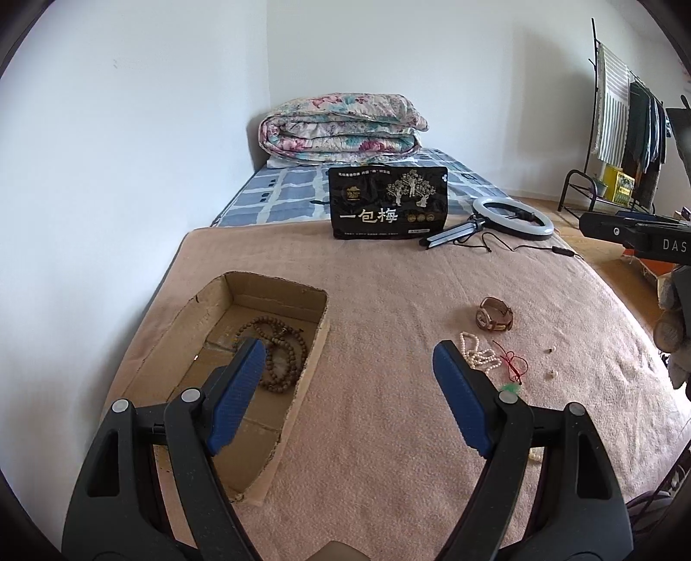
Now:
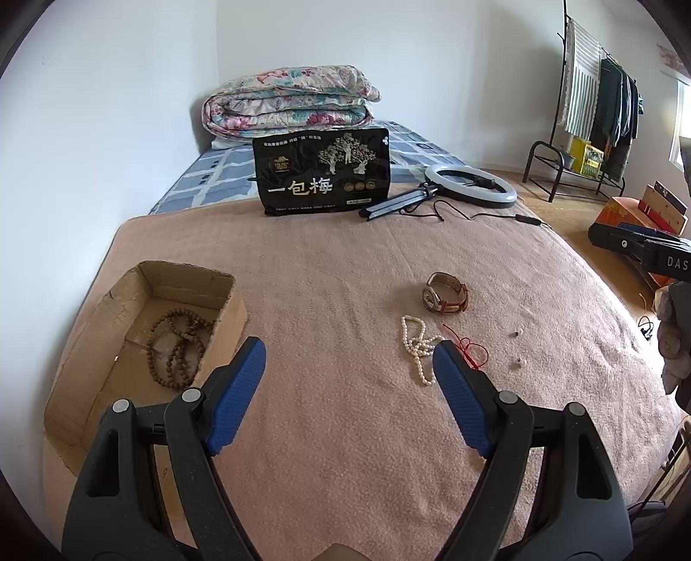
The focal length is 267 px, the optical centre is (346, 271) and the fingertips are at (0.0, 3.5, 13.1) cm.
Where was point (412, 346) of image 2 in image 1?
[469, 356]
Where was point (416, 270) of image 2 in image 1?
[470, 295]
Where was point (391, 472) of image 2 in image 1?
[453, 456]
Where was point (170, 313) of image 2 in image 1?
[257, 320]
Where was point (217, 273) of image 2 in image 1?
[310, 288]
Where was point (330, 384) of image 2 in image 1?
[404, 385]
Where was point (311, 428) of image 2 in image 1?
[389, 420]
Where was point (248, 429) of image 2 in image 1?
[334, 421]
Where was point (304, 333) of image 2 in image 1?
[381, 343]
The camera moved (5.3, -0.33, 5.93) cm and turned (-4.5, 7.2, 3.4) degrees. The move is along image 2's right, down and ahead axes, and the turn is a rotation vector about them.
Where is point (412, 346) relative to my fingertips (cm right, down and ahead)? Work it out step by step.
Same point in image 1: (469, 356)
Lens distortion: too large to triangulate
Estimated depth ≈ 27.2 cm
Right of the camera ≈ 7.1 cm
Down from the camera ≈ 8.0 cm
From the fingertips = (right, down, depth) - fingertips = (7.1, 8.0, 27.2) - (0.0, 3.5, 13.1) = (7.1, 4.5, 14.1) cm
Would the fingertips close on that exact spot? no
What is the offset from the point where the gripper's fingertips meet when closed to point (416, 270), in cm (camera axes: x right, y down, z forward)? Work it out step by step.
Same point in image 1: (470, 295)
Lens distortion: too large to triangulate
Estimated depth ≈ 36.6 cm
Right of the camera ≈ 9.8 cm
Down from the camera ≈ -0.1 cm
From the fingertips = (right, down, depth) - fingertips = (9.8, -0.1, 36.6) - (0.0, 3.5, 13.1) = (9.8, -3.6, 23.5) cm
Would the fingertips close on that exact spot? no
